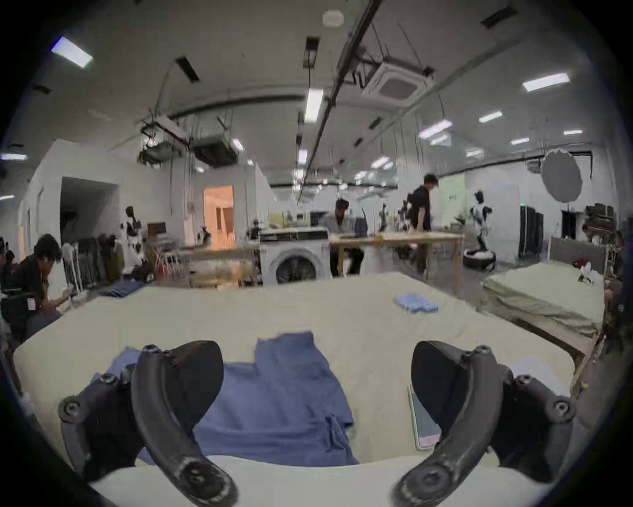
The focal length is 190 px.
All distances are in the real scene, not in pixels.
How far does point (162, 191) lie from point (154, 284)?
12.138 feet

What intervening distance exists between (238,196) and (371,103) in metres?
5.878

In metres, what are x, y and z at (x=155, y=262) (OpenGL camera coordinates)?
(-3.904, -0.220, -3.458)

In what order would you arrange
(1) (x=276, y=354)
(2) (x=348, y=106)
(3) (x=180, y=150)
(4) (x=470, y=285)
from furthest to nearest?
(2) (x=348, y=106) → (3) (x=180, y=150) → (4) (x=470, y=285) → (1) (x=276, y=354)

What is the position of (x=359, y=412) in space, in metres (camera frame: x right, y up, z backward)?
(0.082, -0.304, -0.269)

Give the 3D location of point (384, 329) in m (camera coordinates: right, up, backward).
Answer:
(0.220, -0.244, -0.547)

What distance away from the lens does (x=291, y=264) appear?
1585mm

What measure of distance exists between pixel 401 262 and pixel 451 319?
12.269ft

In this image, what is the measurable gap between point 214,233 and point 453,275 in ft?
22.646

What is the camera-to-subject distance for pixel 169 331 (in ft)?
1.650

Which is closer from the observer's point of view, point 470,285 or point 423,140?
point 470,285

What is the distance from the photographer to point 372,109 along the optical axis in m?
5.569

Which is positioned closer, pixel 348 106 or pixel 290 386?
pixel 290 386

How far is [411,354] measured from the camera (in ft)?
1.359

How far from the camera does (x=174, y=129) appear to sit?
9.577ft

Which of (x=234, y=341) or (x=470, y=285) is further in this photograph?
(x=470, y=285)

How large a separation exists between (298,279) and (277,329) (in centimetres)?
105.3

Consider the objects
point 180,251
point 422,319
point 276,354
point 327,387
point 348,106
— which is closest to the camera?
point 327,387

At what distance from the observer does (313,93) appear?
2.718m

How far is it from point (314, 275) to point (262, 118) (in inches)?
285.86

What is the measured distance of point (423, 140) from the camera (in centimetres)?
565.3

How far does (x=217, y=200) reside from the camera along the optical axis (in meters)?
5.859

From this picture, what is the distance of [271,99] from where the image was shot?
3115 millimetres
